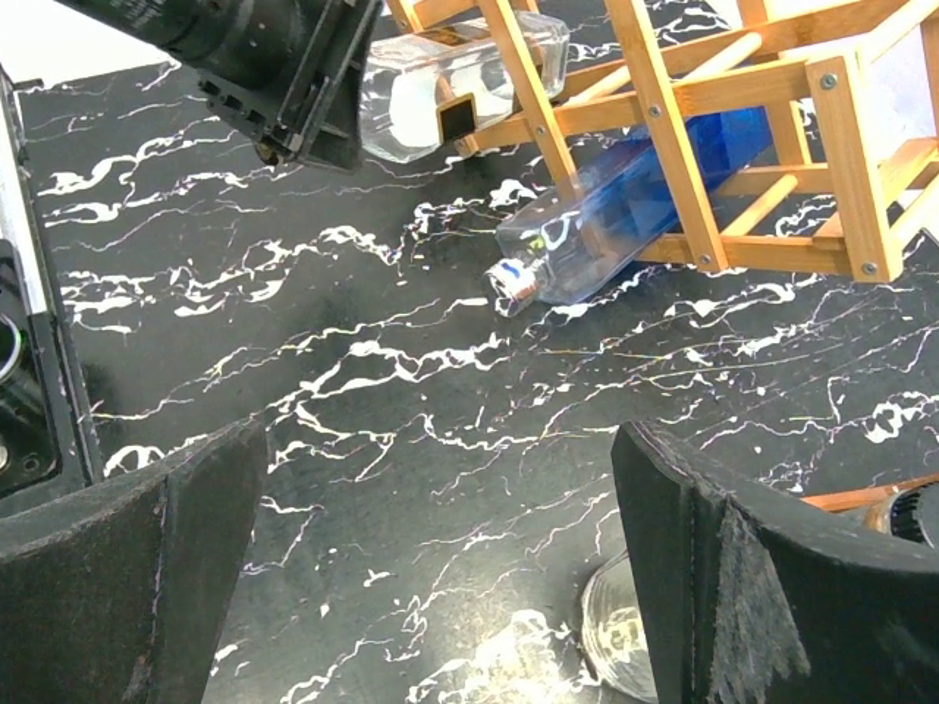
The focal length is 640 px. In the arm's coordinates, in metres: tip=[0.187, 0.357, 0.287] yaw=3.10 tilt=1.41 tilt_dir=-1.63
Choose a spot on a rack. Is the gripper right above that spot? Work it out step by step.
Rack: at (756, 72)
Where the gripper would land: (420, 616)
Error right in the image ≈ 0.166 m
Error up in the image ≈ 0.236 m
Image right, in the arm's axes = (cos(yaw), sin(yaw)) = (cos(3.10), sin(3.10)) = (-0.999, 0.042)
Image up, in the arm's axes = (-sin(yaw), cos(yaw)) = (-0.042, -0.999)
Move = error right × image right + error up × image up = 0.166 × (-0.999, 0.042) + 0.236 × (-0.042, -0.999) = (-0.176, -0.229) m
New position = tip + move = (0.187, 0.357) + (-0.176, -0.229) = (0.011, 0.128) m
Length of the move = √((-0.176)² + (-0.229)²) = 0.289 m
Lined up (within 0.02 m)? 0.289 ≥ 0.02, so no
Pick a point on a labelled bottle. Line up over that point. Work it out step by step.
Labelled bottle: at (433, 66)
Where the gripper would land: (420, 616)
Error right in the image ≈ -0.003 m
Error up in the image ≈ 0.330 m
Image right, in the arm's axes = (cos(yaw), sin(yaw)) = (cos(3.10), sin(3.10)) = (-0.999, 0.042)
Image up, in the arm's axes = (-sin(yaw), cos(yaw)) = (-0.042, -0.999)
Move = error right × image right + error up × image up = -0.003 × (-0.999, 0.042) + 0.330 × (-0.042, -0.999) = (-0.011, -0.330) m
New position = tip + move = (0.187, 0.357) + (-0.011, -0.330) = (0.176, 0.027) m
Length of the move = √((-0.011)² + (-0.330)²) = 0.330 m
Lined up before the move (within 0.02 m)? 0.330 ≥ 0.02, so no
